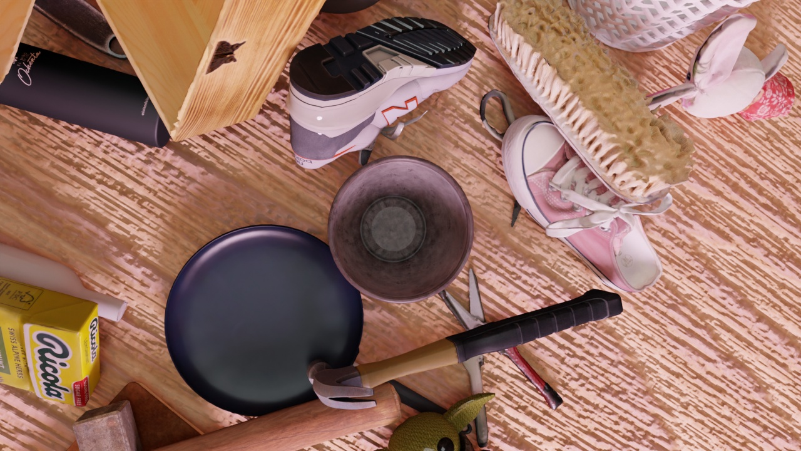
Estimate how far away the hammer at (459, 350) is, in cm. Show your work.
Edge pixels: (316, 391), (622, 310)
Real span across the view ≈ 31.9 cm
Span in pixels = √((622 − 316)² + (391 − 310)²) = 317 px
Focal length ≈ 570 px
Distance = focal length × real span / span in pixels = 570 × 31.9 / 317 = 57.4 cm
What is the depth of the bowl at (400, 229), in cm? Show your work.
Edge pixels: (400, 155), (400, 302)
Real span across the view ≈ 15.3 cm
Span in pixels = 302 − 155 = 147 px
Distance = focal length × real span / span in pixels = 570 × 15.3 / 147 = 59.3 cm
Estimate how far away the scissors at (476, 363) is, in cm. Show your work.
Edge pixels: (468, 269), (560, 403)
Real span across the view ≈ 18.0 cm
Span in pixels = √((560 − 468)² + (403 − 269)²) = 163 px
Distance = focal length × real span / span in pixels = 570 × 18.0 / 163 = 62.9 cm
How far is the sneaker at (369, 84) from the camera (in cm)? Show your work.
Edge pixels: (289, 120), (475, 51)
Real span across the view ≈ 19.9 cm
Span in pixels = √((475 − 289)² + (120 − 51)²) = 198 px
Distance = focal length × real span / span in pixels = 570 × 19.9 / 198 = 57.3 cm
